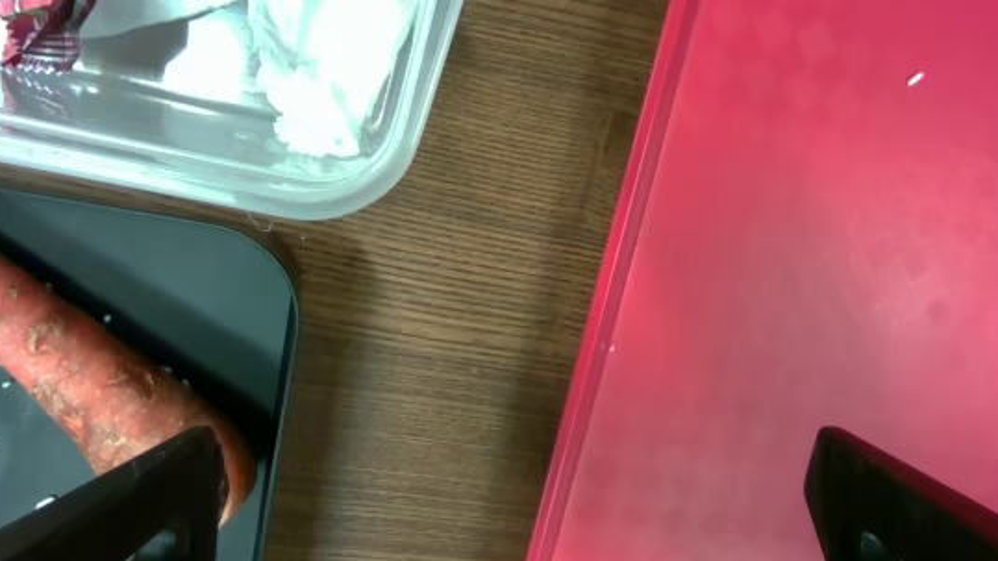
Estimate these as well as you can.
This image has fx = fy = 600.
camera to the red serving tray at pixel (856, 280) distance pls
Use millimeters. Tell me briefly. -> Close to 239 mm.
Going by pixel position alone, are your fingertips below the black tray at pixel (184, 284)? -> Yes.
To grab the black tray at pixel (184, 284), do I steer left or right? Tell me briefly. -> I'd say left.
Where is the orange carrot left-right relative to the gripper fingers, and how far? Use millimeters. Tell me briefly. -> 120 mm to the left, more or less.
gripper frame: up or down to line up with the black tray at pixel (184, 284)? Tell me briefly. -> It's down in the gripper's frame.
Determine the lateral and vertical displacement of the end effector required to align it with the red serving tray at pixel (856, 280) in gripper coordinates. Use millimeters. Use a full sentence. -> The gripper should go 135 mm to the right and 45 mm down.
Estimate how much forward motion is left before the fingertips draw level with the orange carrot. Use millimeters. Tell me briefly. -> 67 mm more.
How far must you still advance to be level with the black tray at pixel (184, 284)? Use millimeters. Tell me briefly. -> Roughly 104 mm.
